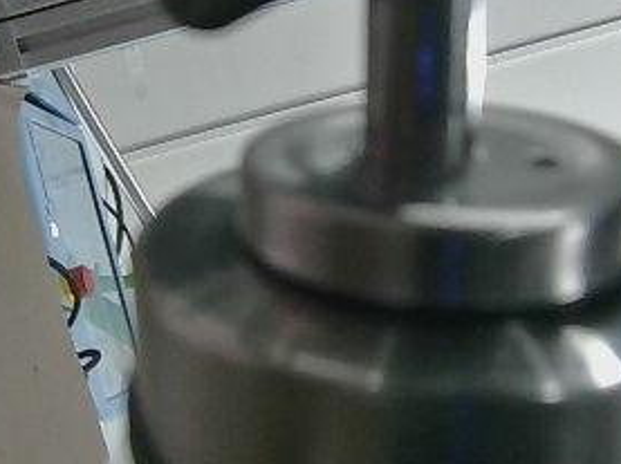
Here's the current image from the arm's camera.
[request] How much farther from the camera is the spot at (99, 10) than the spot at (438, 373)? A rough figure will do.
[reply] The spot at (99, 10) is more remote from the camera than the spot at (438, 373) by 36 centimetres.
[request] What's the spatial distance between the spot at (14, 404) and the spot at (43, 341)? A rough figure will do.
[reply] The actual distance between the spot at (14, 404) and the spot at (43, 341) is close to 7 centimetres.
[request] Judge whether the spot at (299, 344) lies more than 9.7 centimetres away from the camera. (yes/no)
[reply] yes
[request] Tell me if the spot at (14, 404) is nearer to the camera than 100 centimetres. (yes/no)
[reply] yes
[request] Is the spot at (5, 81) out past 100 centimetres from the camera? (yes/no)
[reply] no
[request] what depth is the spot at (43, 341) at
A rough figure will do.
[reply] The spot at (43, 341) is at a depth of 58 centimetres.
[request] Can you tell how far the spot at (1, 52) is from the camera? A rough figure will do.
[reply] Relative to the camera, the spot at (1, 52) sits at a depth of 58 centimetres.
